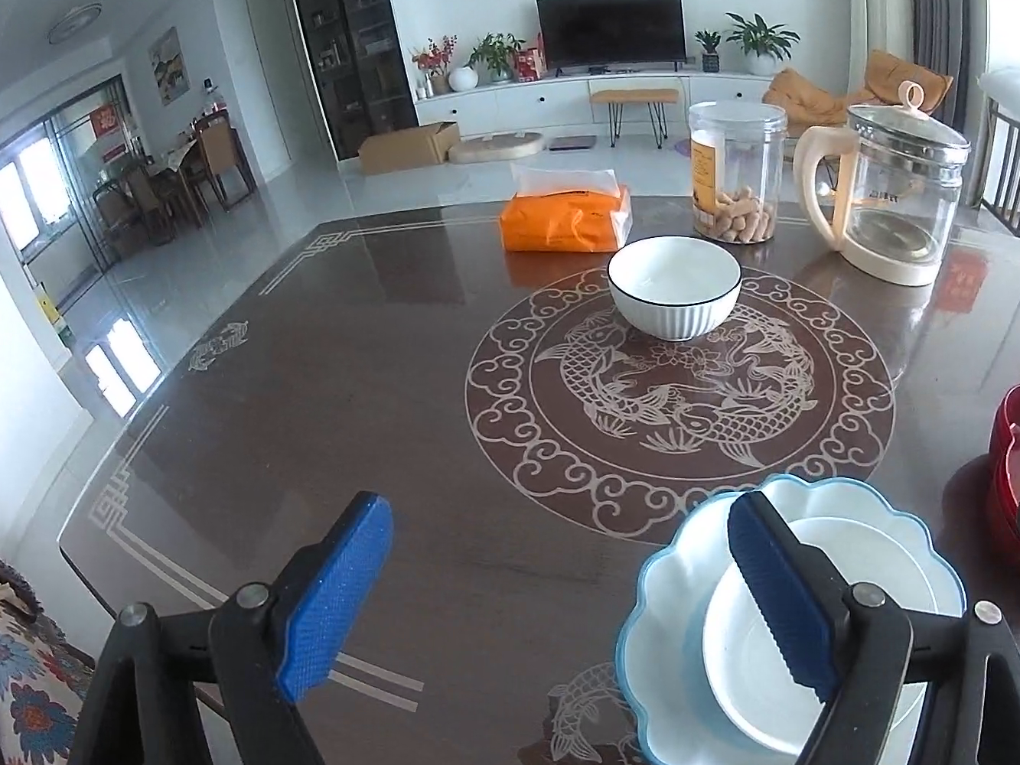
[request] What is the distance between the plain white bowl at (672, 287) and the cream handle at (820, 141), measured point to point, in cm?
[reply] 23
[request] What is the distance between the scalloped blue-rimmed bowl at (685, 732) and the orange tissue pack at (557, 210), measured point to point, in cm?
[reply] 49
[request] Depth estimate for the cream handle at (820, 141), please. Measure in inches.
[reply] 15
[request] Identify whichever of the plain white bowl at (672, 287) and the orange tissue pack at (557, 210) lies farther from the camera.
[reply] orange tissue pack
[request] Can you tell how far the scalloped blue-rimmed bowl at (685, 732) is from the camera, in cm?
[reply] 15
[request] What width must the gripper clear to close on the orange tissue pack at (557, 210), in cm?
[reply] 9
